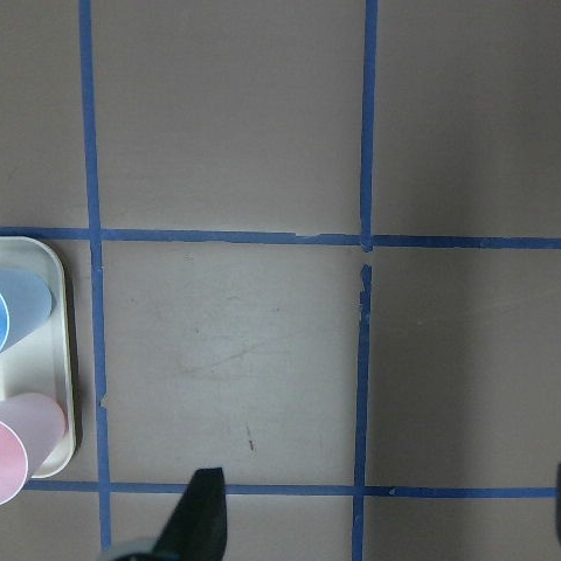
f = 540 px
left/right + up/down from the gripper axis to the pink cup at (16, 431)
Left 0.270 meters / down 0.088 meters
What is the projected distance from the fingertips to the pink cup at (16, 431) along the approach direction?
0.250 meters
